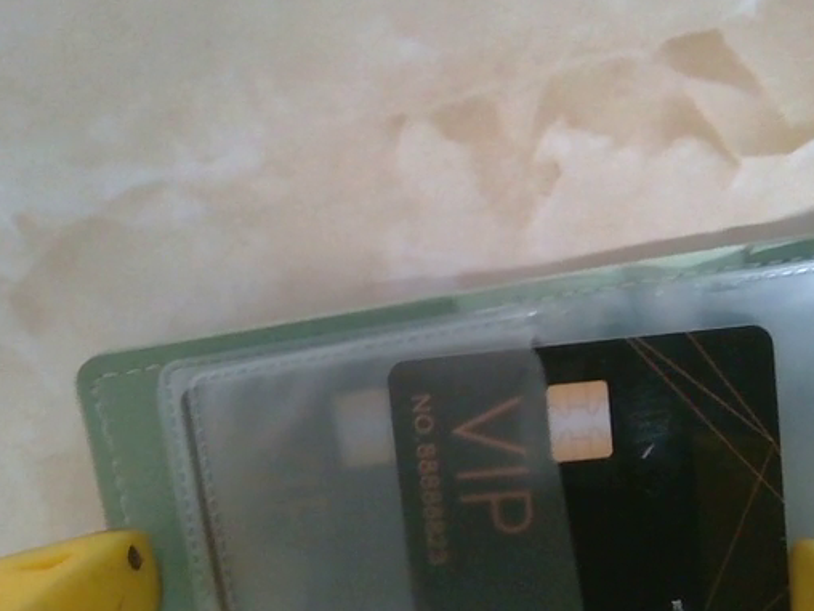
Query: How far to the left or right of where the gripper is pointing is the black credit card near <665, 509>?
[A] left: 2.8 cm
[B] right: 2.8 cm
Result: B
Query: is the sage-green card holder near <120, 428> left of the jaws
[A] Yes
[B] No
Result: A
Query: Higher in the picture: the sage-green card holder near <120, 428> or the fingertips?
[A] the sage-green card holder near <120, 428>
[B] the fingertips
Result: A
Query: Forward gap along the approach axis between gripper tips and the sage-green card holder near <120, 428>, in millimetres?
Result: 9 mm.
